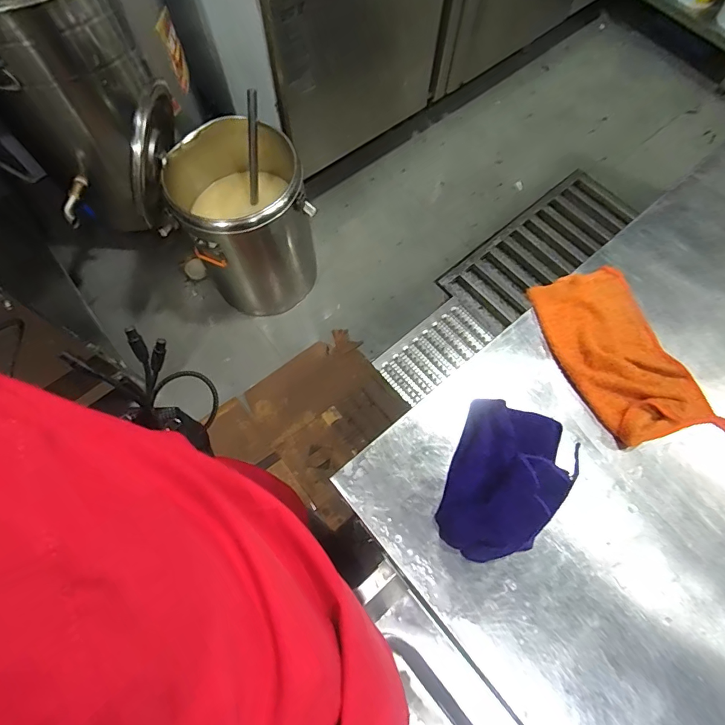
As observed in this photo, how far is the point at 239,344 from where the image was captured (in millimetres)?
1483

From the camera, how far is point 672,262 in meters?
0.678

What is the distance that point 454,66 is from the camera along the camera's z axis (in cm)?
147.9

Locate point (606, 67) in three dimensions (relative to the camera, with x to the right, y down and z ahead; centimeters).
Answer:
(107.6, -129.6, 190.6)

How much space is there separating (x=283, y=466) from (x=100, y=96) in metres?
1.092

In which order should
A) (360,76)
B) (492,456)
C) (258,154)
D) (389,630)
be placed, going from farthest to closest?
(360,76), (258,154), (492,456), (389,630)

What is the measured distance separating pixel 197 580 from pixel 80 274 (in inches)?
71.35

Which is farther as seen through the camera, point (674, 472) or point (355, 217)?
point (355, 217)

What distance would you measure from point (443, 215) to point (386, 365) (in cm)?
65.3

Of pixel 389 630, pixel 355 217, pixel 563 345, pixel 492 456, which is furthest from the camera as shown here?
pixel 355 217

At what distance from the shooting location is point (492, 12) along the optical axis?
4.510ft

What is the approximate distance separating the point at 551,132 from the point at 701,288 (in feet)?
4.615

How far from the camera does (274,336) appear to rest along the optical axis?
1.491 metres

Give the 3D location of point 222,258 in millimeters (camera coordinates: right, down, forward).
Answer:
(-385, -285, 1192)

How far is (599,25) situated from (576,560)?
95.12 inches

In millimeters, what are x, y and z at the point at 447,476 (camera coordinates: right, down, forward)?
(107, 143, 544)

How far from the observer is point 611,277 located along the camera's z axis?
637mm

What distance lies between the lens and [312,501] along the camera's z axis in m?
1.269

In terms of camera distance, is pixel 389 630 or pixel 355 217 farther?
pixel 355 217

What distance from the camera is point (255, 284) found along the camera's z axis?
4.870 ft

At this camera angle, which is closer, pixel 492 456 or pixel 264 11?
pixel 492 456

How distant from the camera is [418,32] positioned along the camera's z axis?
1.351 meters

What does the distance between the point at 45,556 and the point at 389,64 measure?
1674mm
